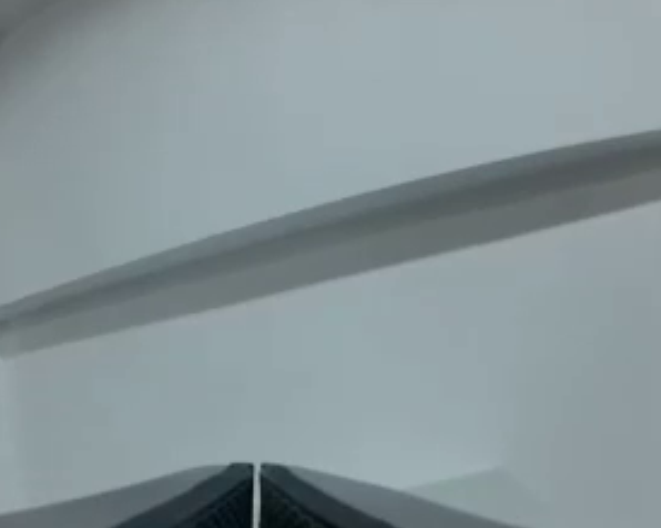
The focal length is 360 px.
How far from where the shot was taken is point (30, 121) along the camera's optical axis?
1.180 metres

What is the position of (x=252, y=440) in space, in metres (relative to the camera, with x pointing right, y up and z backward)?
(-0.212, -0.508, -0.959)

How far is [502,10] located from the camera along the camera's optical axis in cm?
110.4

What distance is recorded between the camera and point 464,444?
915mm

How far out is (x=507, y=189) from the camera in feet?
3.604

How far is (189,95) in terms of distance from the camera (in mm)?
1103

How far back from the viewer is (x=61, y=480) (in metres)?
0.952

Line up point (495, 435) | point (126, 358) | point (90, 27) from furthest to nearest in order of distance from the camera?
point (90, 27)
point (126, 358)
point (495, 435)

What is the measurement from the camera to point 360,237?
109.3cm

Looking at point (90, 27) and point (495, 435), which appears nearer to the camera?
point (495, 435)

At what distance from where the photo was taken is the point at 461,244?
3.490 feet

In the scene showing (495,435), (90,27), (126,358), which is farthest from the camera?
(90,27)

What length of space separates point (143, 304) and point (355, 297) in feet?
2.268

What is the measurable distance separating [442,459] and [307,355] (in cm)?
46.7

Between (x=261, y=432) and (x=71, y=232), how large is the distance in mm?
900

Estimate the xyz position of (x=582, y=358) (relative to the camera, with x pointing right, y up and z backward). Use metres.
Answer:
(0.718, -0.248, -0.948)

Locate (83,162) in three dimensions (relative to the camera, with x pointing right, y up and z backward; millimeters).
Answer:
(-856, 379, -1082)

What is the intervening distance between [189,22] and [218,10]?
12.1cm

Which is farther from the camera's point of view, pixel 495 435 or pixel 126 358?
pixel 126 358

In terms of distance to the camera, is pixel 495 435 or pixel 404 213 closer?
pixel 495 435

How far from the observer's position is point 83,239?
100.2 centimetres

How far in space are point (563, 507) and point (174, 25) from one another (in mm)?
2057

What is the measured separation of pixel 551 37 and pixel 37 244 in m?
1.880
